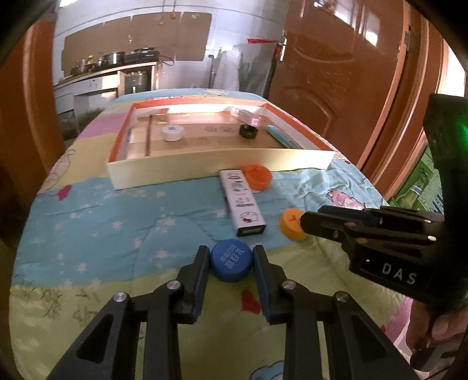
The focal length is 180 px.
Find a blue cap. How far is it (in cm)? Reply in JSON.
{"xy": [231, 257], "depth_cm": 11.4}
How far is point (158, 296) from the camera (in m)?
0.068
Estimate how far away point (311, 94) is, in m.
0.677
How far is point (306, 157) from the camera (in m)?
0.223
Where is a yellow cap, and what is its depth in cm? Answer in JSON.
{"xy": [290, 222], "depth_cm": 15.1}
